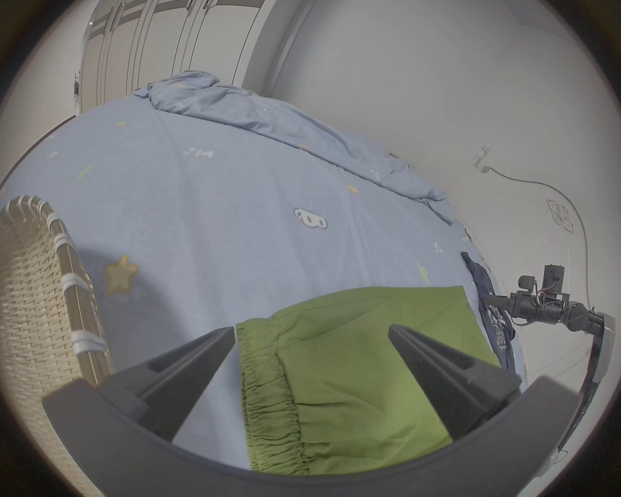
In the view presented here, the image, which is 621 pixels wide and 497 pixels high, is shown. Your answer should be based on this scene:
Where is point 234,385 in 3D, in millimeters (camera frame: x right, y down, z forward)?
(-54, 98, 92)

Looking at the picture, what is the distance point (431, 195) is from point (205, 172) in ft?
2.818

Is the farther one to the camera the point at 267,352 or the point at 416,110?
the point at 416,110

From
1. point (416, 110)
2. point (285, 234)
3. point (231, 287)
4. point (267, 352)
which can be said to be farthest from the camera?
point (416, 110)

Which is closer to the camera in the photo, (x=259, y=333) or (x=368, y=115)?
(x=259, y=333)

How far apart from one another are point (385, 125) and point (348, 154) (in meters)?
1.136

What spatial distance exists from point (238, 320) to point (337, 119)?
4.991 ft

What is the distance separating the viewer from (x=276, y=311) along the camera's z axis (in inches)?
5.52

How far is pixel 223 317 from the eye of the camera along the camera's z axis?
118 millimetres

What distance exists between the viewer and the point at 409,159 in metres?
1.350

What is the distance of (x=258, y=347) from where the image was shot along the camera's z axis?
105 millimetres

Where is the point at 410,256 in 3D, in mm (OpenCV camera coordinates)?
(198, 16, 304)

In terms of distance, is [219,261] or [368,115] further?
[368,115]

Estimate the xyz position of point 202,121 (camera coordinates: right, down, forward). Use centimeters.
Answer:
(-26.9, -31.4, 30.8)

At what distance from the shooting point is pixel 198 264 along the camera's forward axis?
13.4 cm

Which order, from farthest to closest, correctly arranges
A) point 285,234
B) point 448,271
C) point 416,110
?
point 416,110 → point 448,271 → point 285,234

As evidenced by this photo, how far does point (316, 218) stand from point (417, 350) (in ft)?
0.688

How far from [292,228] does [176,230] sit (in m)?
0.133

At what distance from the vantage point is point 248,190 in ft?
0.726

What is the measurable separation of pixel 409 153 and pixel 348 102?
0.750 meters

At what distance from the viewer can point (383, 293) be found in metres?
0.195

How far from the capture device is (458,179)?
0.949 meters

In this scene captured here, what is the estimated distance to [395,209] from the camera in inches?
16.71
